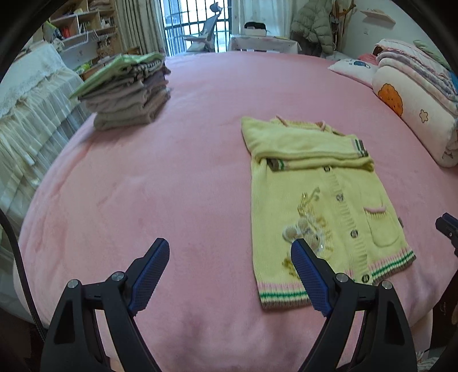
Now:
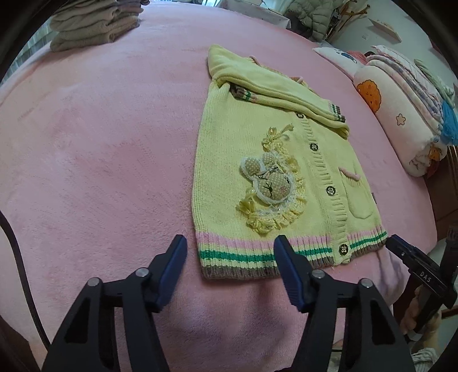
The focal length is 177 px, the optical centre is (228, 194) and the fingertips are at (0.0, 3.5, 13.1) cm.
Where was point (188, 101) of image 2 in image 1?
[238, 184]
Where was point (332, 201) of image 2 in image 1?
[355, 241]
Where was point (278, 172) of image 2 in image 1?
[309, 233]
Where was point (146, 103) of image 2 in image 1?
[207, 193]
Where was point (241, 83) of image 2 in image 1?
[274, 156]
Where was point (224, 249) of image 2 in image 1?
[274, 291]
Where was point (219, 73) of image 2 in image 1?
[255, 151]
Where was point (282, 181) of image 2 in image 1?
[312, 240]
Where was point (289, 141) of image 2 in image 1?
[319, 200]
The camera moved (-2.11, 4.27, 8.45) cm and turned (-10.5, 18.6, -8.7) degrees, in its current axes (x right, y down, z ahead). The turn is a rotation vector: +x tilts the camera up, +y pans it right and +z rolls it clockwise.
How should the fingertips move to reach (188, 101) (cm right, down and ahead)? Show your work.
Match in image 1: (238, 184)
Lens distortion: too large to triangulate
Depth ≈ 19.5 cm
Right of the camera ≈ -4.9 cm
Down from the camera ≈ -11.7 cm
Offset = (right, down, depth) - fingertips = (-4.9, -11.7, 19.5) - (0.0, 3.5, 13.1) = (-4.9, -15.2, 6.4) cm
Is that point where the fingertips would close? no
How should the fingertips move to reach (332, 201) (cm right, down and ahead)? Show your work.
Match in image 1: (355, 241)
Lens distortion: too large to triangulate
Depth ≈ 18.5 cm
Right of the camera ≈ 12.4 cm
Down from the camera ≈ 0.7 cm
Offset = (right, down, depth) - fingertips = (12.4, 0.7, 18.5) - (0.0, 3.5, 13.1) = (12.4, -2.8, 5.4) cm
Is that point where the fingertips would close? no
